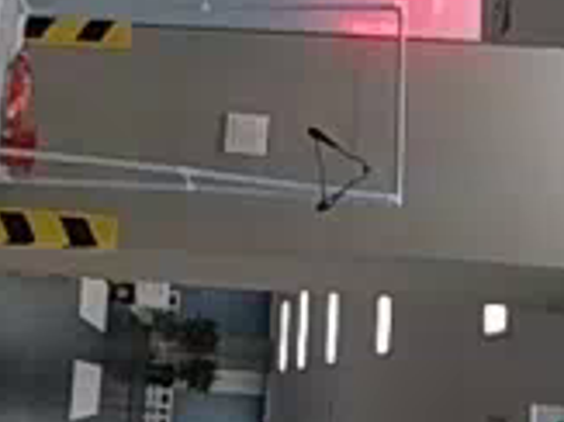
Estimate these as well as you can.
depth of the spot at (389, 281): 8.8 ft
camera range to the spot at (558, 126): 7.9 ft
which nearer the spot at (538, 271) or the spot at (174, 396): the spot at (538, 271)
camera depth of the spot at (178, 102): 7.6 ft
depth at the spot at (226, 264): 8.0 ft
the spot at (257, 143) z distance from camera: 7.5 ft
